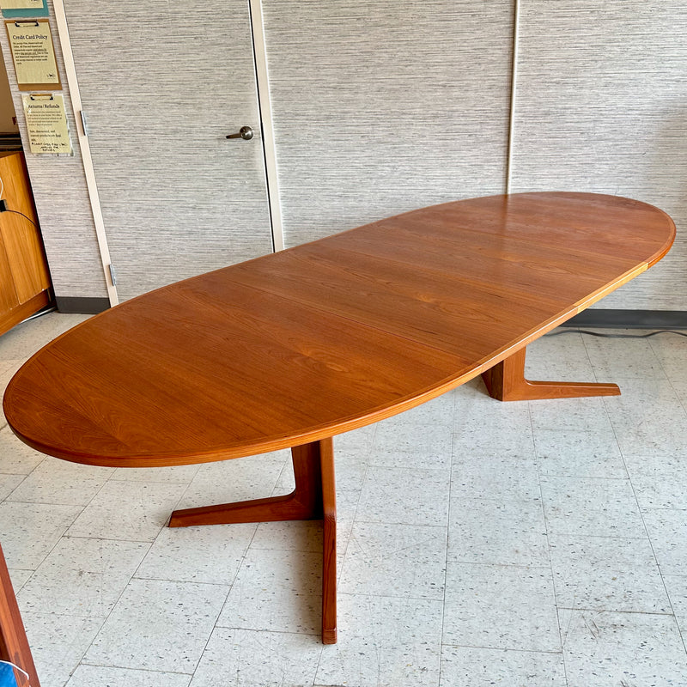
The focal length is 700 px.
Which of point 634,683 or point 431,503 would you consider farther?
point 431,503

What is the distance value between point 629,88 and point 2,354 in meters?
3.21

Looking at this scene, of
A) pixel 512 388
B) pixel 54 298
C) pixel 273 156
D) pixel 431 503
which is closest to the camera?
pixel 431 503

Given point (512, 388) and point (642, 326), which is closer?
point (512, 388)

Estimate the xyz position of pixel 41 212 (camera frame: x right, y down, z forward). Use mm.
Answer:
(-1616, -701, 3723)

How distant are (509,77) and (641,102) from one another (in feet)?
1.90

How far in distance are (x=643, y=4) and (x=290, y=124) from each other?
1606 mm

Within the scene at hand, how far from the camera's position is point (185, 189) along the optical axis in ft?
11.6

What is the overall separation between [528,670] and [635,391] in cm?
155

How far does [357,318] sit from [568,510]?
1002 mm

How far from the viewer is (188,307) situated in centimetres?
188

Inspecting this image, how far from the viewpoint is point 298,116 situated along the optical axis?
10.9 feet

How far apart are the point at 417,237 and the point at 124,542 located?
137 cm

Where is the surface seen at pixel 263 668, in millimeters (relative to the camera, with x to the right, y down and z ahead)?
(-195, 790, 1689)

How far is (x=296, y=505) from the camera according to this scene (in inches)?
85.7

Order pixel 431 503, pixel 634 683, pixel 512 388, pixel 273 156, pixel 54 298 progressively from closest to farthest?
pixel 634 683 < pixel 431 503 < pixel 512 388 < pixel 273 156 < pixel 54 298

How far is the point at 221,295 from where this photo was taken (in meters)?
1.94

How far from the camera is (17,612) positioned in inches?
56.4

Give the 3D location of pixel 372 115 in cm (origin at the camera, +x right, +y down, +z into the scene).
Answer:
(13, -106, 324)

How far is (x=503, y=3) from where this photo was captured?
2975mm

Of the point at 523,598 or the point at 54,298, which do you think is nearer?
the point at 523,598

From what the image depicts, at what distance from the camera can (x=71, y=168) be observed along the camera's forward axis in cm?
360

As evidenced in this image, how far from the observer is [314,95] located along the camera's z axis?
10.7ft
